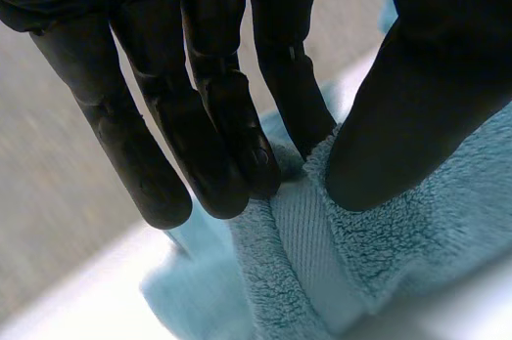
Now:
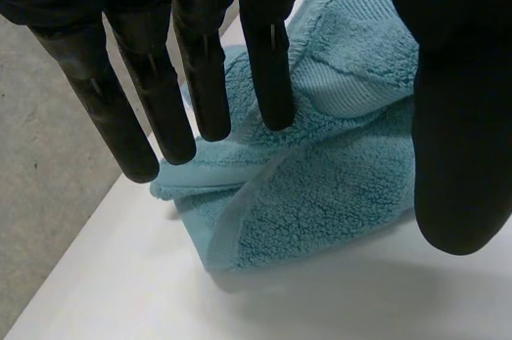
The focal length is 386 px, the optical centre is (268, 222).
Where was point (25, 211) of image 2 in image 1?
[97, 199]
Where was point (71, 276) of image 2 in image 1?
[106, 266]
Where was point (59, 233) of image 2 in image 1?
[116, 224]
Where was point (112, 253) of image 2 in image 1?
[136, 262]
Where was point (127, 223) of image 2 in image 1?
[159, 240]
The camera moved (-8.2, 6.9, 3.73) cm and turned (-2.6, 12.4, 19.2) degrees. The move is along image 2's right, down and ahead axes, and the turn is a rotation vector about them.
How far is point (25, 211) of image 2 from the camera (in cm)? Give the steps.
Same point in image 1: (97, 199)
Lens distortion: small
With the camera's turn undone = (97, 199) rotated by (2.6, -12.4, -19.2) degrees = (-15, 258)
Disparity in y = 258 - 211 = 47 px
Pixels from centre = 258 - 222 = 36 px
Depth = (focal length * move down - pixels from centre * move ahead) / disparity = (386 * 6.9 - 36 * 3.73) / 47 = (2663.4 - 134.28) / 47 = 2529.12 / 47 = 53.8 cm
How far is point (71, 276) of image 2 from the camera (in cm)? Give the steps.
Same point in image 1: (106, 266)
Lens distortion: small
With the camera's turn undone = (106, 266) rotated by (2.6, -12.4, -19.2) degrees = (24, 324)
Disparity in y = 324 - 276 = 48 px
Pixels from centre = 324 - 222 = 102 px
Depth = (focal length * move down - pixels from centre * move ahead) / disparity = (386 * 6.9 - 102 * 3.73) / 48 = (2663.4 - 380.46) / 48 = 2282.94 / 48 = 47.6 cm
